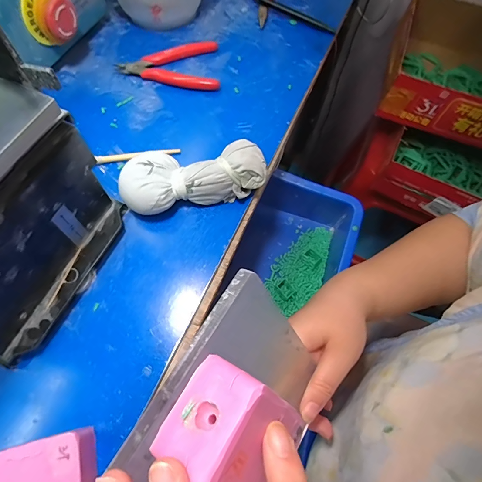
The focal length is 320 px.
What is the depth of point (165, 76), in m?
0.371
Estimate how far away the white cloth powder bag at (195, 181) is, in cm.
30.2
